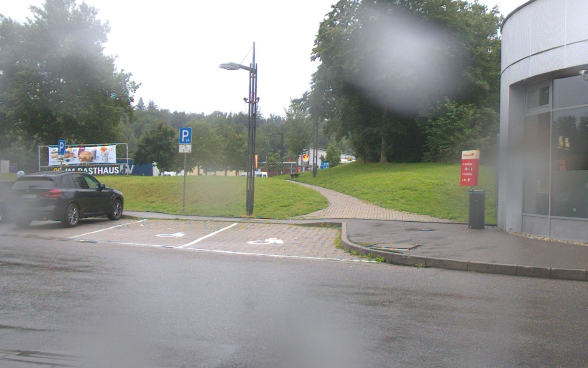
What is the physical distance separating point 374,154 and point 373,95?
22.3 ft

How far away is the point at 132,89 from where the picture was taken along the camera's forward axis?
5486 cm

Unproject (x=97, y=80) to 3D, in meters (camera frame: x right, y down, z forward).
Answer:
(-15.20, -7.62, 50.76)

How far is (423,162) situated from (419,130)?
5.51 m

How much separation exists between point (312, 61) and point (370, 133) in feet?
23.3

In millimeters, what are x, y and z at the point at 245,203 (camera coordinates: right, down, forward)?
(-1941, 735, 25978)

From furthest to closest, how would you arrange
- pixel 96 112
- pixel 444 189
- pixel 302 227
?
pixel 96 112, pixel 444 189, pixel 302 227

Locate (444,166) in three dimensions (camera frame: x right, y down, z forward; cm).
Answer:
(889, -97, 3836)

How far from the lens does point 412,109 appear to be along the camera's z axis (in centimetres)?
4778

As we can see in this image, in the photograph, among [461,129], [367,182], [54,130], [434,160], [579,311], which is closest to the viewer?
[579,311]

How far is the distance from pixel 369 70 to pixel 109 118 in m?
20.9

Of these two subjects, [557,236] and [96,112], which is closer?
[557,236]

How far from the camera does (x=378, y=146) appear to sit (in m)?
50.5

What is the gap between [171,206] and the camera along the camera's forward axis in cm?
2779

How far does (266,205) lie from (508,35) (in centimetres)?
1143

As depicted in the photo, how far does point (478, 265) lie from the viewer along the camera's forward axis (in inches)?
417

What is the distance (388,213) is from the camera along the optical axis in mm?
21701

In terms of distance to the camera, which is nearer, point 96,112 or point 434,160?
point 434,160

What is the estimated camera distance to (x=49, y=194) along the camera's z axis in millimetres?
19560

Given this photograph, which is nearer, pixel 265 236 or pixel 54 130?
pixel 265 236

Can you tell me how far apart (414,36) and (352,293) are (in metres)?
34.9

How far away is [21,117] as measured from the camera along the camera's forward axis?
5003cm

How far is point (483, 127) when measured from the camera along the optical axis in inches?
1632
